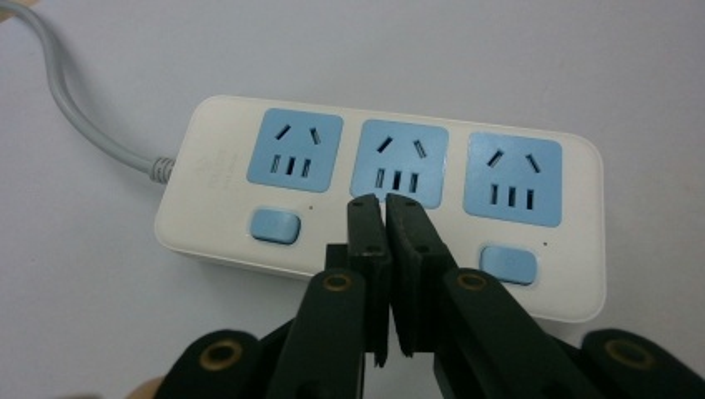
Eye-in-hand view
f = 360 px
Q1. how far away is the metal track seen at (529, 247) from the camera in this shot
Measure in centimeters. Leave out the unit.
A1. not found

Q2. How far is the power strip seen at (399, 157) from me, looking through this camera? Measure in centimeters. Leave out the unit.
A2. 14.0

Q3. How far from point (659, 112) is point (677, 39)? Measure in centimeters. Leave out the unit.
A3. 4.6

